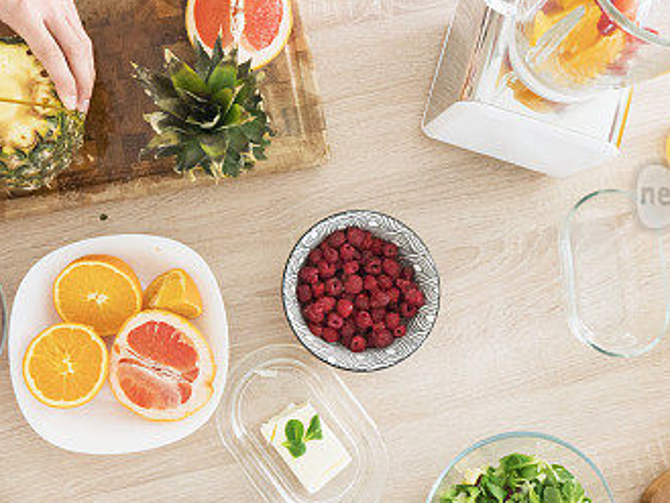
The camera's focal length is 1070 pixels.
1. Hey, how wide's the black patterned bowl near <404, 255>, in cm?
13.2
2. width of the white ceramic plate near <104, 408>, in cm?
18.4
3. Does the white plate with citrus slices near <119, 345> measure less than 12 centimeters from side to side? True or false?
False.
